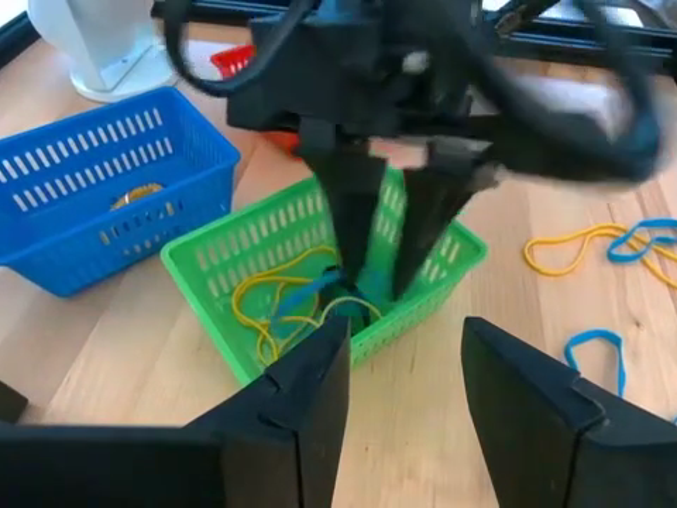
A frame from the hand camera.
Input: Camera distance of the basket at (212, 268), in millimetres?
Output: about 280 millimetres
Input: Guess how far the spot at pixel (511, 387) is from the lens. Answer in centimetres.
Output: about 7.6 centimetres
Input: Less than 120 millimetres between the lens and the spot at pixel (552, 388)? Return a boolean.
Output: true
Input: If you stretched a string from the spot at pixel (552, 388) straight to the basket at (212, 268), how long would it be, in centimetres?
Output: about 23.8 centimetres
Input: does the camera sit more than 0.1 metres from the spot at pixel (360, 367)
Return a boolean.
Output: true
